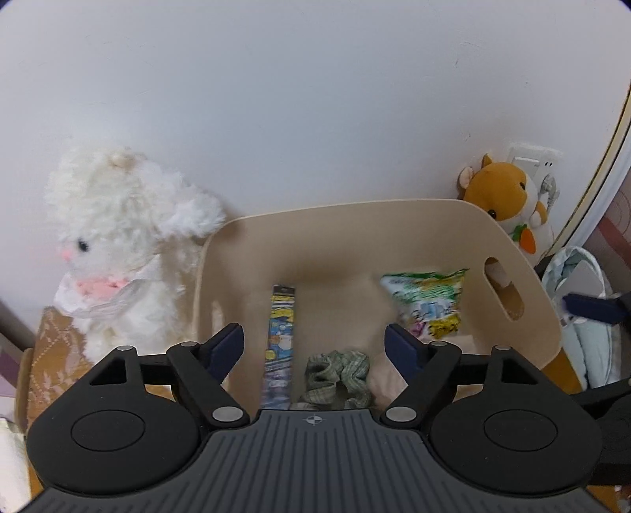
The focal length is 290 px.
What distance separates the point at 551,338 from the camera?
193 millimetres

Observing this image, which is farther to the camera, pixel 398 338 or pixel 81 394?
pixel 398 338

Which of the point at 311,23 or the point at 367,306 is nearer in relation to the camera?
the point at 311,23

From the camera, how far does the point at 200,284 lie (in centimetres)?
20.7

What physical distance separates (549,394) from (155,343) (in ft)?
0.78

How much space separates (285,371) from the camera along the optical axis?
0.26m

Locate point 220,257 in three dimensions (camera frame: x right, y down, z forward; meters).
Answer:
(-0.084, -0.001, 0.258)

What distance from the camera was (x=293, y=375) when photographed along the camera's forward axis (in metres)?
0.28

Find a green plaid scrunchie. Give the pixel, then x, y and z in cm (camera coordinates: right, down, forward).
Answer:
(338,374), at (2.3, 10.8, 25.8)

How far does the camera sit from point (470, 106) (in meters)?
0.26

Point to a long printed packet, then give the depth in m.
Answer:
(281, 343), 0.280 m

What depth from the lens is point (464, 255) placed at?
325 millimetres

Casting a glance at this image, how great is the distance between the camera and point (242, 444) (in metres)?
0.05

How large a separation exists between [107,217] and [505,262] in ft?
1.18

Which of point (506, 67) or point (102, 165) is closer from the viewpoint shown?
point (102, 165)

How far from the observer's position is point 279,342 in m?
0.28

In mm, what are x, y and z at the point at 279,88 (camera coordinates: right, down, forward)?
(-28, -139, 212)

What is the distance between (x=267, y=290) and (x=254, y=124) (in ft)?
0.58

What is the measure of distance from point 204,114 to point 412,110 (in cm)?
19.5
